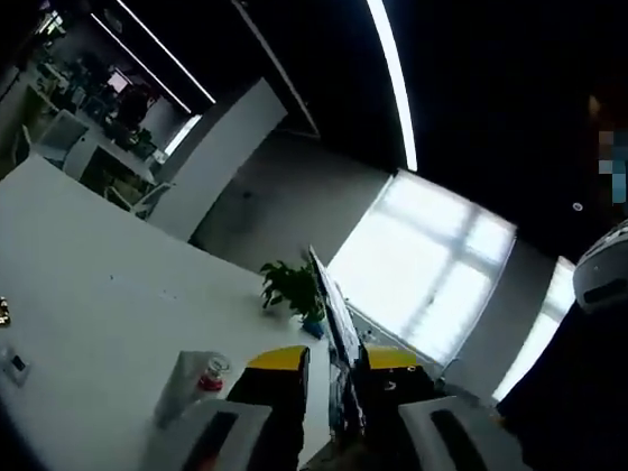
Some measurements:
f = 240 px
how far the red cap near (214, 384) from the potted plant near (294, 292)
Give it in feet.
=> 2.8 feet.
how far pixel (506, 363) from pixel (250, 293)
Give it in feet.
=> 8.4 feet.
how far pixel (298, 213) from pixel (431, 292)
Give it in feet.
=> 6.6 feet.
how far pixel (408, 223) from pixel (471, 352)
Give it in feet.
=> 5.4 feet.
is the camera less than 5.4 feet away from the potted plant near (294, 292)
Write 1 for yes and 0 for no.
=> 1
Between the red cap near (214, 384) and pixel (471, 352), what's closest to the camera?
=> The red cap near (214, 384).
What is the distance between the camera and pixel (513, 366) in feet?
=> 5.0 feet.
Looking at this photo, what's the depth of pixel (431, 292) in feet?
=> 7.4 feet.
